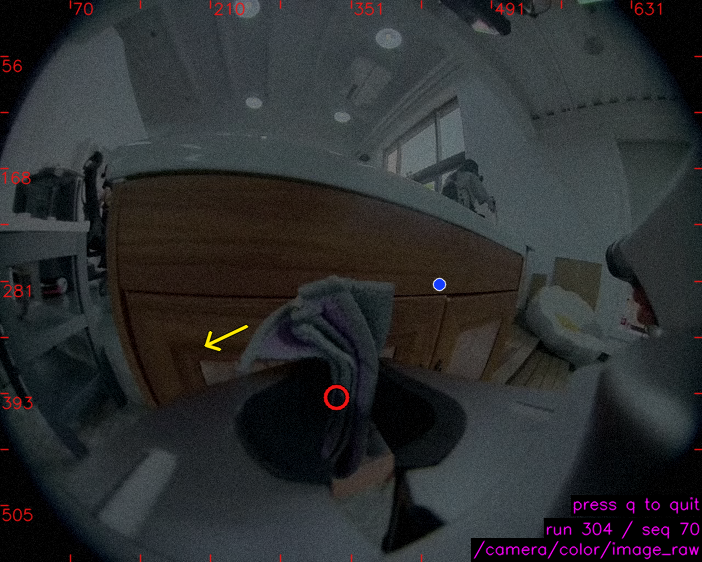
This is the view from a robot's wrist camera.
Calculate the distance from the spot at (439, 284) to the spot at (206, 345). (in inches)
It comes to 7.9 inches.
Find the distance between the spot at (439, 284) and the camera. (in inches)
That's 6.1 inches.
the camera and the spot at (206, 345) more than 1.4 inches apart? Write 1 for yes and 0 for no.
1
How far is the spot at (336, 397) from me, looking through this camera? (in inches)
I'd say 3.1 inches.
